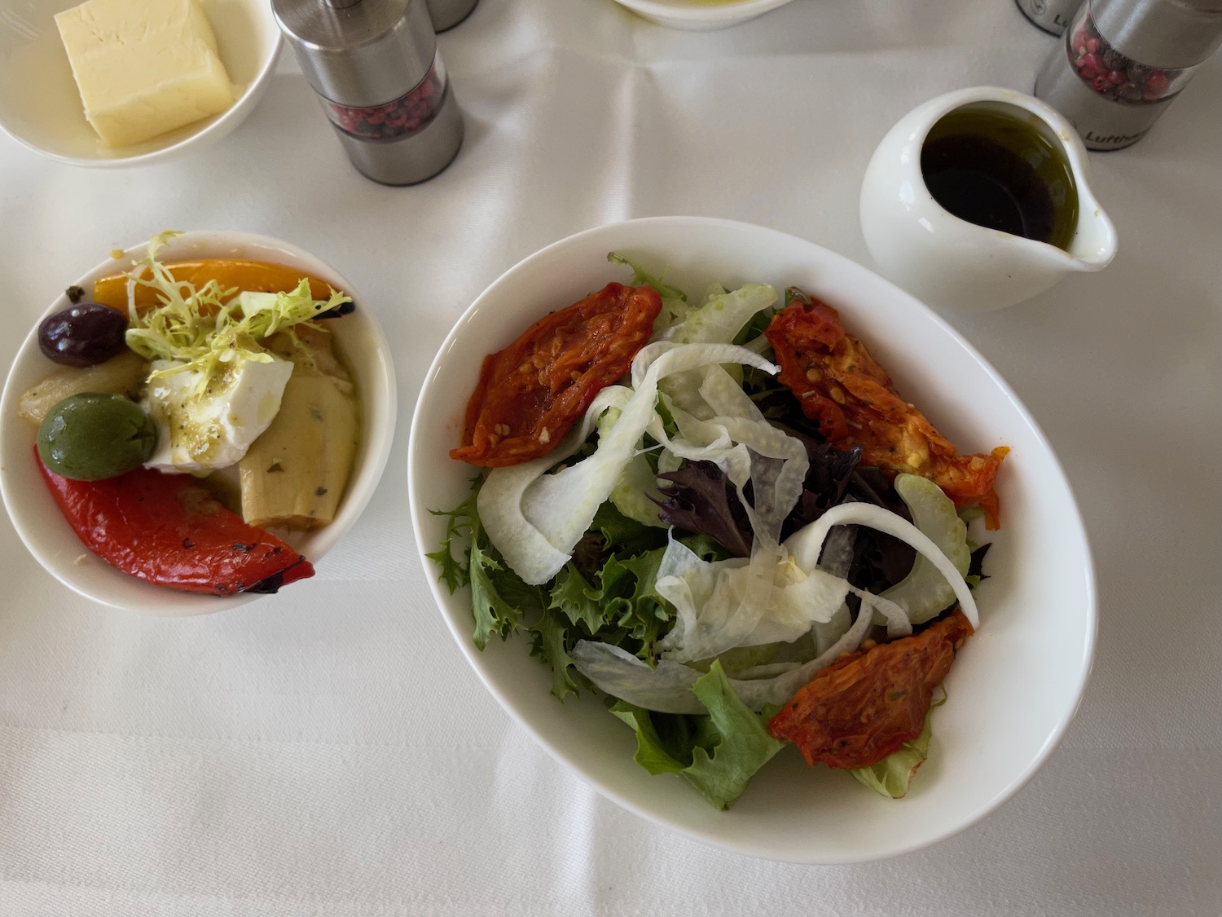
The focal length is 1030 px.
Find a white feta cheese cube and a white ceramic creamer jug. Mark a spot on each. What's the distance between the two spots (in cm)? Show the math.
White feta cheese cube: at (212, 412), depth ~ 24.7 cm
White ceramic creamer jug: at (962, 242), depth ~ 23.5 cm
Gap in the image plane ~ 18.0 cm
Depth gap = 24.7 - 23.5 = 1.2 cm
Distance = sqrt(gap in the image plane**2 + depth gap**2) = sqrt(18.0**2 + 1.2**2) = 18.0 cm
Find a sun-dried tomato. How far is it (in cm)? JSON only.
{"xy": [872, 405], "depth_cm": 22.9}
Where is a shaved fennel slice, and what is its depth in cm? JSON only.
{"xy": [682, 676], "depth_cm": 21.7}
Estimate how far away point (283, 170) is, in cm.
30.0
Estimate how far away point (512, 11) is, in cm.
30.4
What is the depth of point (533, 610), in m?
0.235
